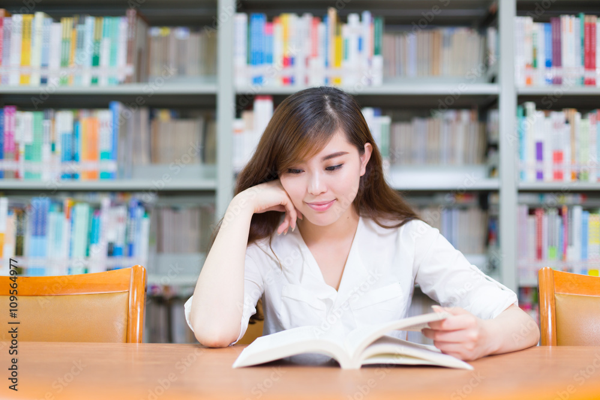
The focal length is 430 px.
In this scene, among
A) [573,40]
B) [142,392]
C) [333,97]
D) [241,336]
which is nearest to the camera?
[142,392]

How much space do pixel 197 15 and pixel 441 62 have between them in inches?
47.9

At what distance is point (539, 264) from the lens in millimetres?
1845

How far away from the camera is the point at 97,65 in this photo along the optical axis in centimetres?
188

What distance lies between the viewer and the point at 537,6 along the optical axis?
2020mm

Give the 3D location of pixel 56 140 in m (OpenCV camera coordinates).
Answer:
(-1.07, -0.26, 1.86)

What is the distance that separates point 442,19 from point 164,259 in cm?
180

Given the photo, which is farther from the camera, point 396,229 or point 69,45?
point 69,45

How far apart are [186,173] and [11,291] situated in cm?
118

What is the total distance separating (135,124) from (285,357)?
62.8 inches

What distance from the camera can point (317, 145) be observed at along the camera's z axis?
39.6 inches

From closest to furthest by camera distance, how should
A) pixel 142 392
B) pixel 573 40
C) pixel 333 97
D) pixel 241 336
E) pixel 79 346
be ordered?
pixel 142 392, pixel 79 346, pixel 241 336, pixel 333 97, pixel 573 40

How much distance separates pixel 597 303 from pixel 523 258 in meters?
0.95

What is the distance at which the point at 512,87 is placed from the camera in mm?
1828

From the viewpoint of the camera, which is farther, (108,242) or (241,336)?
(108,242)

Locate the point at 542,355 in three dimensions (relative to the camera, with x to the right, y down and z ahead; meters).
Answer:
(0.40, 0.26, 0.71)

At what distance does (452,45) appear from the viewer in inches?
78.6

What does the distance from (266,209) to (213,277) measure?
251mm

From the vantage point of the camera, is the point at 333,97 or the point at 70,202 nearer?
the point at 333,97

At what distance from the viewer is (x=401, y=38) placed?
200 cm

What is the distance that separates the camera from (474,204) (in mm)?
2062

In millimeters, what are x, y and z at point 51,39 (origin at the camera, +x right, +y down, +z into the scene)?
(-1094, -706, 1876)

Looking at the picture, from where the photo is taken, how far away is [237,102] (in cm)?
195
